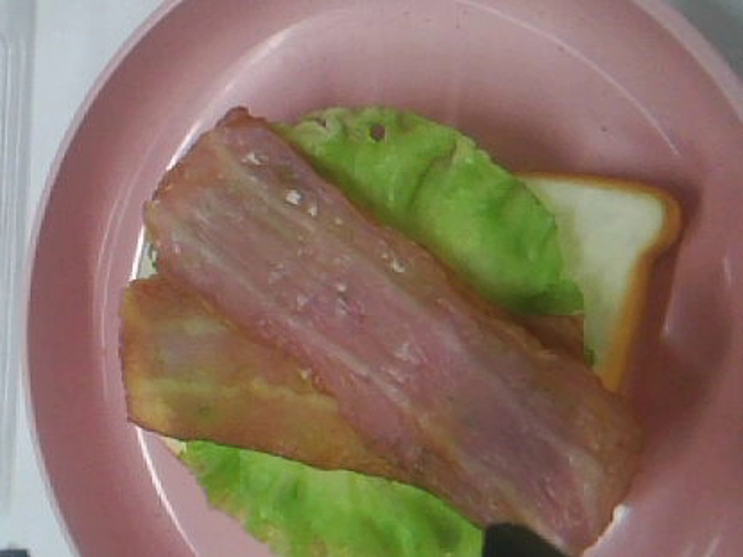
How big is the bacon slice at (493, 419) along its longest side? About 132 mm.
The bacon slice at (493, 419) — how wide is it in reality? About 43 mm.
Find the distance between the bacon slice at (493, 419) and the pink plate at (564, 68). About 79 mm.
